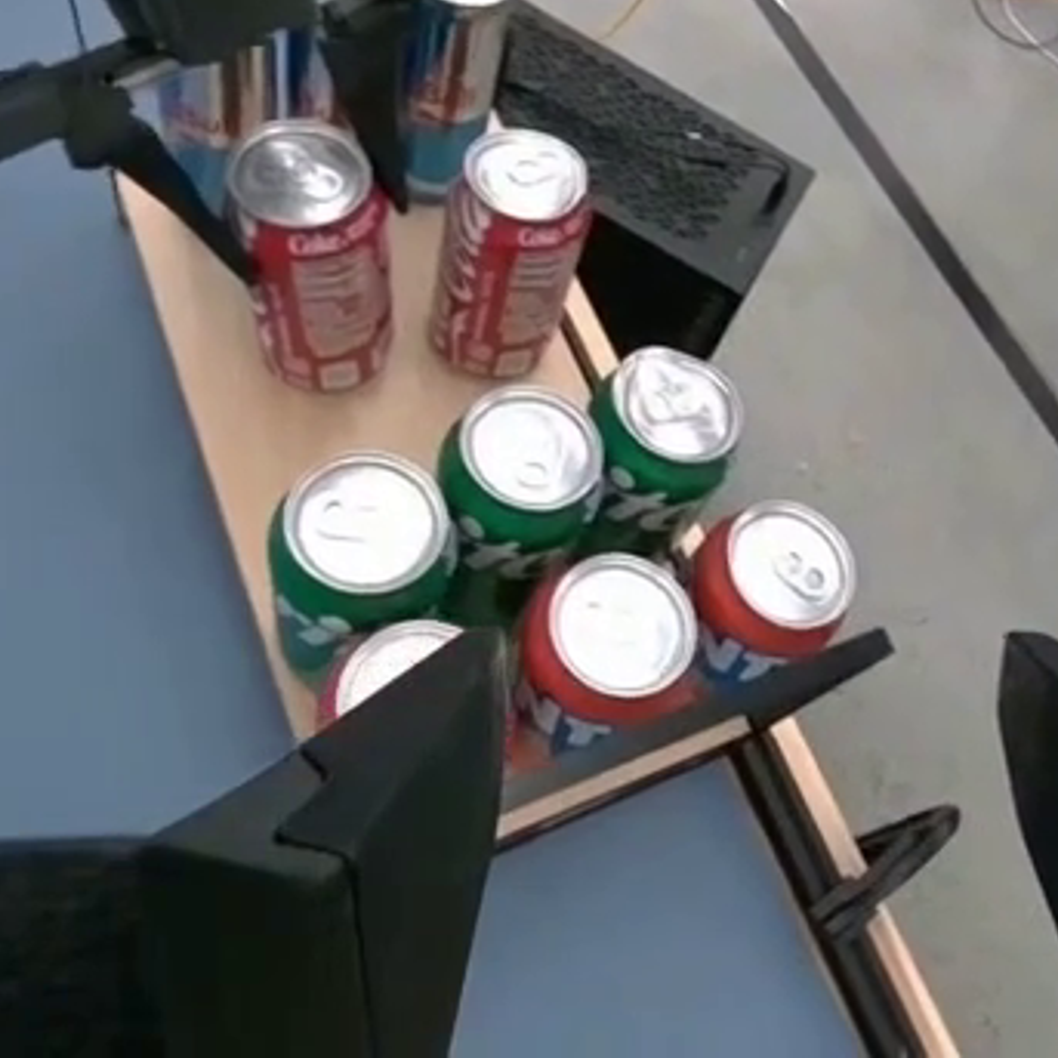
Scanning the image left to right, which of the Coke can at (609, 621) or the red Coca-Cola can at (306, 198) would the arm reach last?
the Coke can
After rotating this photo by 360 degrees, is the red Coca-Cola can at (306, 198) to the right or left of the Coke can at (609, 621)?
left
Say someone nudges the green can at (362, 535) straight away from the middle of the picture. Would it slide left or right?
left
